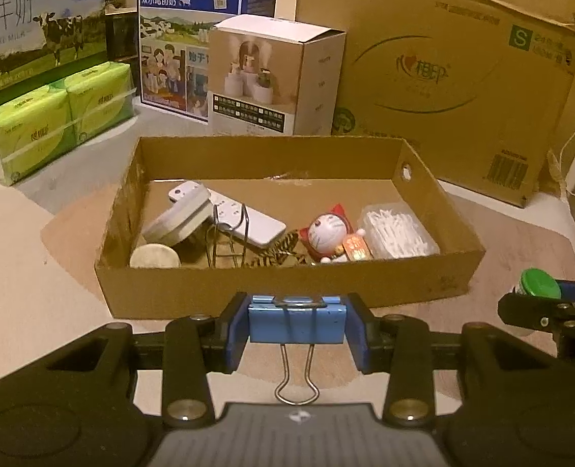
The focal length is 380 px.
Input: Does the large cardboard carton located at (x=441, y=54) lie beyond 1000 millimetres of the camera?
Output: No.
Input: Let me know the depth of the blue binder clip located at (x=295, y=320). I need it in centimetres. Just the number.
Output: 13.6
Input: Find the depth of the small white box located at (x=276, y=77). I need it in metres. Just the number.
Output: 0.413
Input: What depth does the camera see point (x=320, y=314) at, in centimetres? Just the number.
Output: 13.4
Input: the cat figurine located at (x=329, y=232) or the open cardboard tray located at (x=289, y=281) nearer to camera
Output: open cardboard tray
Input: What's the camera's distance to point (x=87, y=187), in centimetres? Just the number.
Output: 43.9
